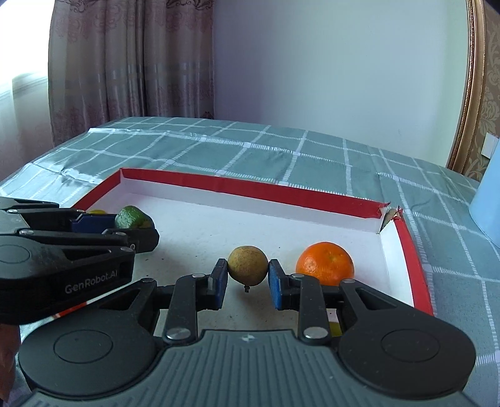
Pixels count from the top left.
**Which of the small tan round fruit @ (247, 262) or the dimpled orange mandarin @ (323, 260) does not have the other one to its right, from the camera's view?
[A] the dimpled orange mandarin
[B] the small tan round fruit**
A

**If the dimpled orange mandarin @ (323, 260) and the small tan round fruit @ (247, 262) got mixed up and traded places, where would the dimpled orange mandarin @ (323, 260) sit relative to the small tan round fruit @ (247, 262) afterward, right or left?
[A] left
[B] right**
A

